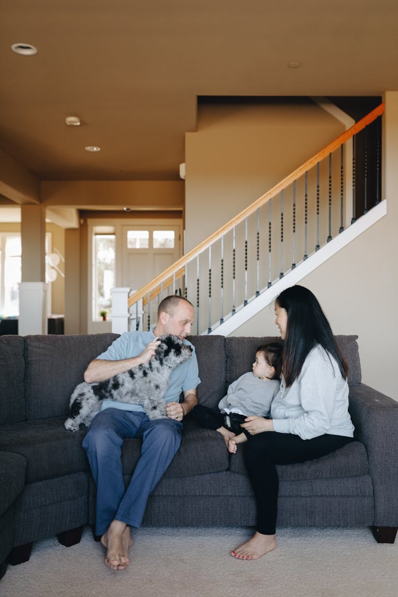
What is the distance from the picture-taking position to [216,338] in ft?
9.24

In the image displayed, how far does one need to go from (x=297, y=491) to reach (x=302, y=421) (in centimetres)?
32

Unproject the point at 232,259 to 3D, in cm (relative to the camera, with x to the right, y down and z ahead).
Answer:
(37, -42, 543)

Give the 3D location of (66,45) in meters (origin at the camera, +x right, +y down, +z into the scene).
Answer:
(-0.95, -1.81, 3.54)

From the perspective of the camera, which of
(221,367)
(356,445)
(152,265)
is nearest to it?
(356,445)

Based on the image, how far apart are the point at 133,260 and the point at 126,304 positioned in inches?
226

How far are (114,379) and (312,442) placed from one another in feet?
3.11

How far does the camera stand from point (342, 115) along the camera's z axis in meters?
5.38

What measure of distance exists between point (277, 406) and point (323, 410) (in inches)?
10.0

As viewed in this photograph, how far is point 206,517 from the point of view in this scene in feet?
7.12

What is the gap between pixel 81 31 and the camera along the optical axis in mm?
3352

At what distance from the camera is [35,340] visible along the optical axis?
2.63 m

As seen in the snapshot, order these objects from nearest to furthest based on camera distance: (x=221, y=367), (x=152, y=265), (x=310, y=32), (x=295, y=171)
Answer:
1. (x=221, y=367)
2. (x=310, y=32)
3. (x=295, y=171)
4. (x=152, y=265)

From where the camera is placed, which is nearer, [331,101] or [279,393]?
[279,393]

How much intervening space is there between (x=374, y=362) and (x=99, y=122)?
362 cm

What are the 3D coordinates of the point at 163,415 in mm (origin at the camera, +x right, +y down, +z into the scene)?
(-167, 554, 2346)

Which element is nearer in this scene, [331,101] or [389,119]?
[389,119]

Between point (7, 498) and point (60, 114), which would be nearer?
point (7, 498)

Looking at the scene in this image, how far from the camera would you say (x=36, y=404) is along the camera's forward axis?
253cm

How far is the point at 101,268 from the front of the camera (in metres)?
9.70

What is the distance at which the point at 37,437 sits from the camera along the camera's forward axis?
217 cm

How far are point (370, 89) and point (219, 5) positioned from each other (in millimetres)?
1932

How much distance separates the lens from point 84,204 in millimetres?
7898
